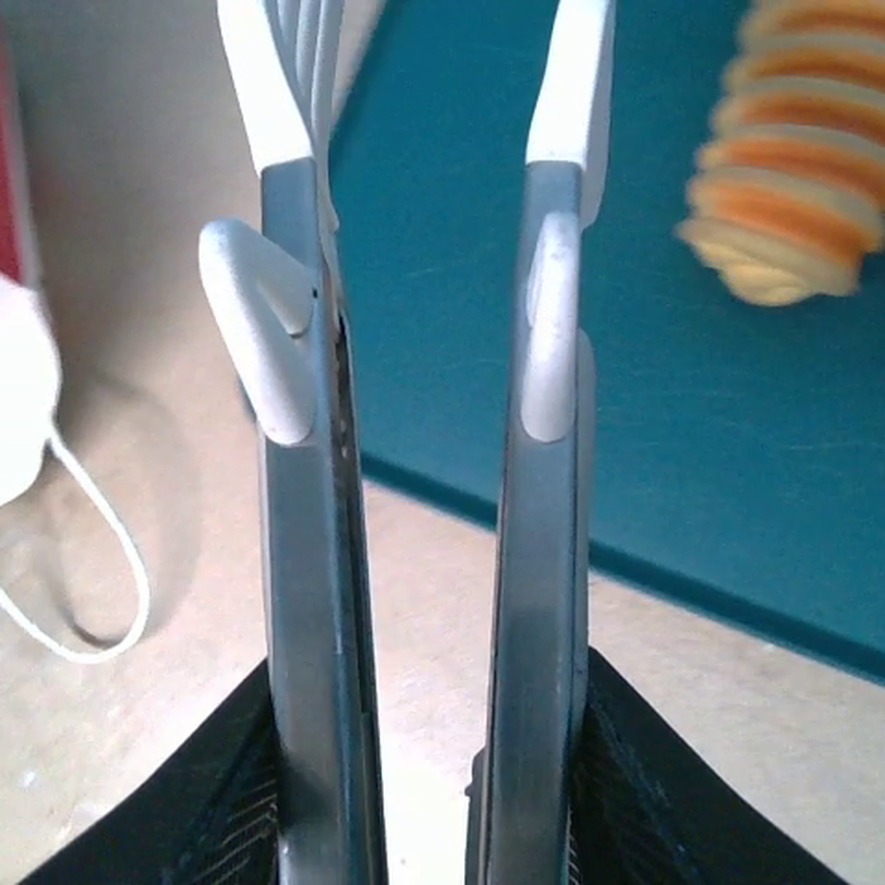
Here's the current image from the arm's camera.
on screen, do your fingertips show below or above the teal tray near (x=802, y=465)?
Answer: below
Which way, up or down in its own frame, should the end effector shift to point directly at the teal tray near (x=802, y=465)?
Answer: down
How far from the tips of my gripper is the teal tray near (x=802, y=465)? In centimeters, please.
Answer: 20.0
